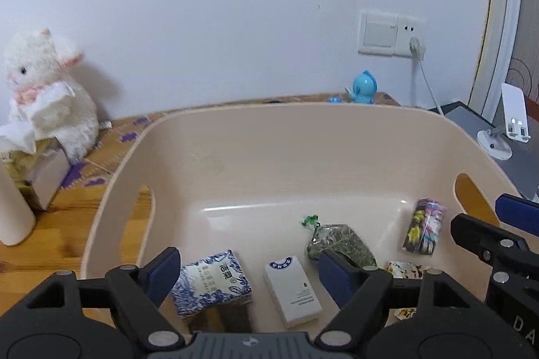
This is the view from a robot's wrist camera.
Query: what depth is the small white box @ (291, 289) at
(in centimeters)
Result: Depth: 23.1 cm.
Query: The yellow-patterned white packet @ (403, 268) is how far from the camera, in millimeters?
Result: About 239 mm.
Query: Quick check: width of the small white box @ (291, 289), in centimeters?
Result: 3.3 cm, roughly.
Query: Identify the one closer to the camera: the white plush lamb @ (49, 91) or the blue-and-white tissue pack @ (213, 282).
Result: The blue-and-white tissue pack is the nearer one.
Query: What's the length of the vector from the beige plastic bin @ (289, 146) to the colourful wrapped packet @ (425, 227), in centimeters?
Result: Looks like 15.7 cm.
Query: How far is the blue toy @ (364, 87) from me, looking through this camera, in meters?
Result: Maybe 0.484 m.
